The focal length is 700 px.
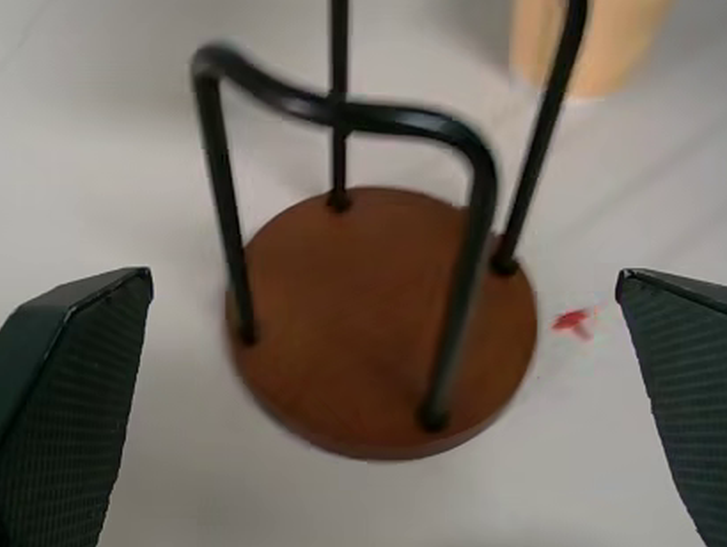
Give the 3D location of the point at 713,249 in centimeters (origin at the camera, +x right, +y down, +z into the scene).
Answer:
(13.0, -0.9, 26.8)

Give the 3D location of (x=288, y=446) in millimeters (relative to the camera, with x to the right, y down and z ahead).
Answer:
(-24, 54, 219)

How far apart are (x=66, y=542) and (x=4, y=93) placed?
0.30 metres

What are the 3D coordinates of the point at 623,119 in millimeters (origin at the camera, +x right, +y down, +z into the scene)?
(113, -68, 311)

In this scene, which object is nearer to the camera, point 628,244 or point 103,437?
point 103,437

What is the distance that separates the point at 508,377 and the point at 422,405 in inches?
1.30

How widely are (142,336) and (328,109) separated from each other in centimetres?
5.1

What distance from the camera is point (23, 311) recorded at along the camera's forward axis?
76 mm

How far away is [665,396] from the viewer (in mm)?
96

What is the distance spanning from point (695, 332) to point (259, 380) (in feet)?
0.51

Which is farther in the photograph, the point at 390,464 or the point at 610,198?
the point at 610,198

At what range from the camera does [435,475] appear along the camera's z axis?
0.711ft

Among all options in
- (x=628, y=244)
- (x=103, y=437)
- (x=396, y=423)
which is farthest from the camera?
(x=628, y=244)

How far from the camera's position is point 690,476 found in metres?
0.09

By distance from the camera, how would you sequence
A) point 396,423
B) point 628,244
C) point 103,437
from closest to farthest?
point 103,437 < point 396,423 < point 628,244

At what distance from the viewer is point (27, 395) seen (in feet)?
0.21

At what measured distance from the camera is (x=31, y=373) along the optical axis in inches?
2.60

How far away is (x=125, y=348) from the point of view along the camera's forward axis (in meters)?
0.09

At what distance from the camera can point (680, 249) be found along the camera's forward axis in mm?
268

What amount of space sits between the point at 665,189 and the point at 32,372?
27.1 cm

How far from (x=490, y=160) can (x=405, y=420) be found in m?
0.11

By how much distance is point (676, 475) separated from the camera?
0.10 metres

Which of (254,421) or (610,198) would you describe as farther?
(610,198)
